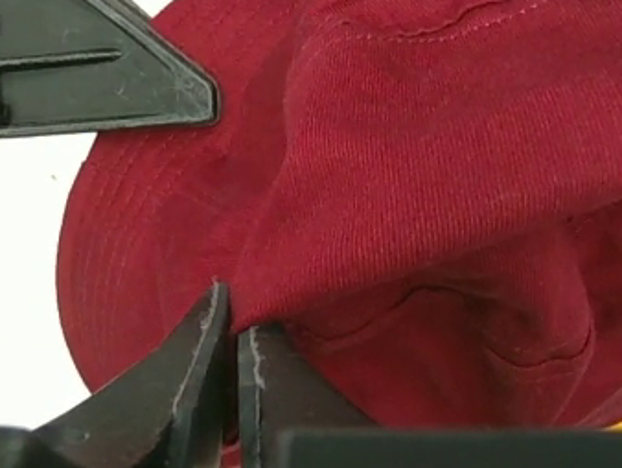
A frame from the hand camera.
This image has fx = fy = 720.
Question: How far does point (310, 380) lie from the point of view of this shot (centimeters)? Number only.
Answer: 9.5

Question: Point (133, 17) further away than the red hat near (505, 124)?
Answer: Yes

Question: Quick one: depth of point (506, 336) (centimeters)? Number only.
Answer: 14.9

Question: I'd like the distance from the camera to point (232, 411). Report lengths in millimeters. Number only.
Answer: 85

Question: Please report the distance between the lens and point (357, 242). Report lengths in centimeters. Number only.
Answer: 12.1

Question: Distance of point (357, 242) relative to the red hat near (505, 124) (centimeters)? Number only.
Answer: 3.7

